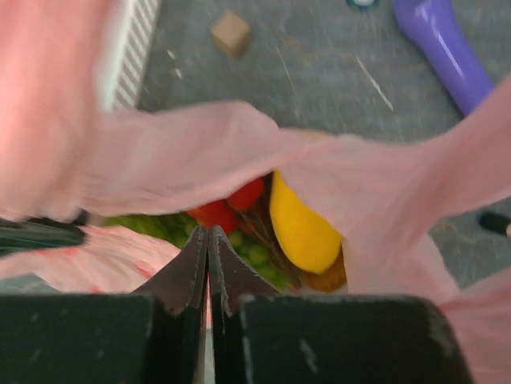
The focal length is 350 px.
**camera fixed. does the purple cylinder move left or right to get centred horizontally?
A) left
B) right**
A

**Using the brown block at pixel [231, 31] as the anchor, say whether the purple cylinder is right or left of it in the image.
A) left
B) right**
B

**Is the brown block at pixel [231, 31] narrow enough to fit between the fingers when they open to 2.4 centimetres?
A) Yes
B) No**
B

